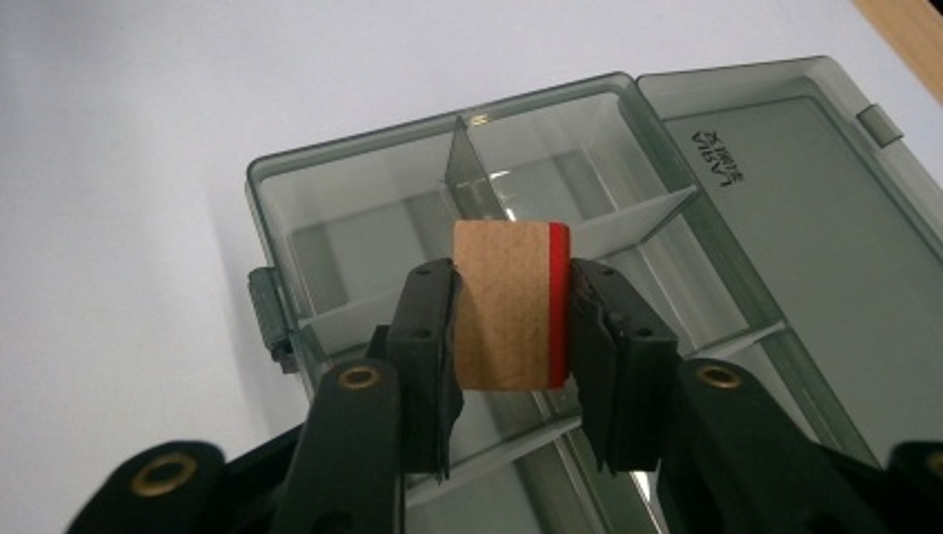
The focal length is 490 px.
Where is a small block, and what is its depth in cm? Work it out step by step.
Position in the image: (510, 303)
Edge pixels: (511, 221), (511, 390)
Size in the image = 390 - 221 = 169 px
Actual size ≈ 3.2 cm
Depth = focal length · actual size / size in the image = 490 · 3.2 / 169 = 9.3 cm
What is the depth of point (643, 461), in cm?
7.5
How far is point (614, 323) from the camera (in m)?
0.074
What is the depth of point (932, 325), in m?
0.195
